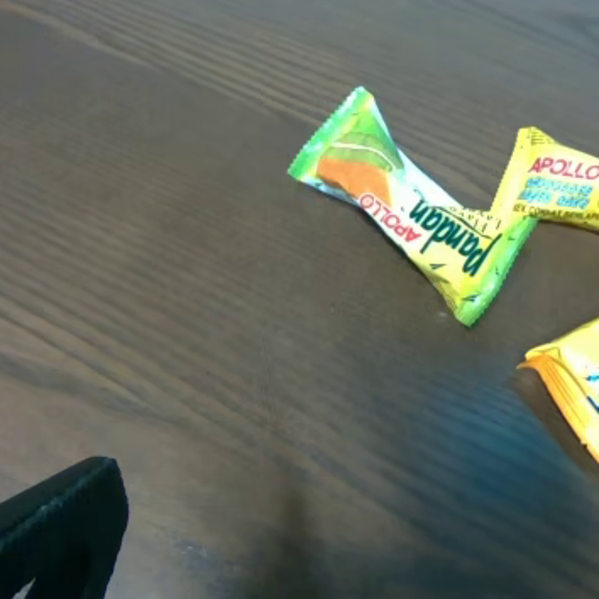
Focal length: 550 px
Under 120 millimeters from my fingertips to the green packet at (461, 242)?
No
